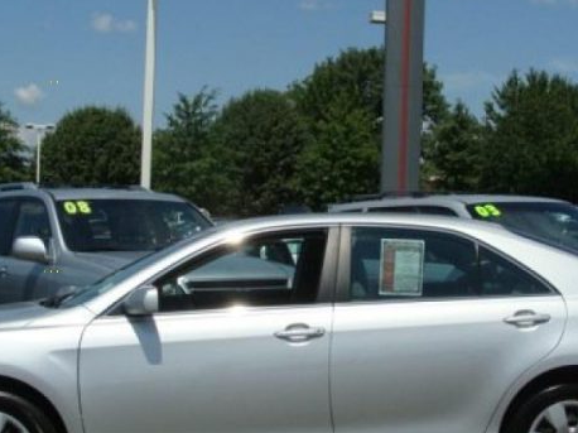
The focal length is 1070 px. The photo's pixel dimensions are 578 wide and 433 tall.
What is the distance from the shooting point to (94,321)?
5458 mm

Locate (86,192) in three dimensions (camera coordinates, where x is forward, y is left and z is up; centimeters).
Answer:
(991, 188, 22)

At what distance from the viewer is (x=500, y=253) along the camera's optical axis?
580 cm

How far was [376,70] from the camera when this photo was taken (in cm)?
7406

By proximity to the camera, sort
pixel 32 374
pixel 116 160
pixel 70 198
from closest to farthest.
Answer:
pixel 32 374 → pixel 70 198 → pixel 116 160

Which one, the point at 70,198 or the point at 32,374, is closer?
the point at 32,374

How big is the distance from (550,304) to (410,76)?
796 inches

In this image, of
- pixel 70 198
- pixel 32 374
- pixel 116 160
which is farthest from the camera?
pixel 116 160

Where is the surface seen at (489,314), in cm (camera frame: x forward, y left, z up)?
(559, -105, -52)

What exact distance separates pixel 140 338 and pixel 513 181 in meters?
50.8

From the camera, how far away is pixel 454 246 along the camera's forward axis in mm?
5792

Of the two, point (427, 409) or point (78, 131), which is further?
point (78, 131)

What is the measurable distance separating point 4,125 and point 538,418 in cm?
3792

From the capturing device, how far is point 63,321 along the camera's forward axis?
17.9 ft

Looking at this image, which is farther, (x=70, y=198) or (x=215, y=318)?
(x=70, y=198)

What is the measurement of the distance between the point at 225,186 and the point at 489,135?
20.5 meters

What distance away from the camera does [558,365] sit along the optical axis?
5544 mm

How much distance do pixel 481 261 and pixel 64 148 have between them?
65.7 meters

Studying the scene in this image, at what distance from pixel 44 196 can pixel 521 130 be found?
4675 centimetres

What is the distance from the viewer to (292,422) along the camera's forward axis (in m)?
5.42

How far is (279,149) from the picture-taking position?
218 feet

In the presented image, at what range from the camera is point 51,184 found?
1088 cm

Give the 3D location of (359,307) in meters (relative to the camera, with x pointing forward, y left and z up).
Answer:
(5.55, -0.36, -0.47)
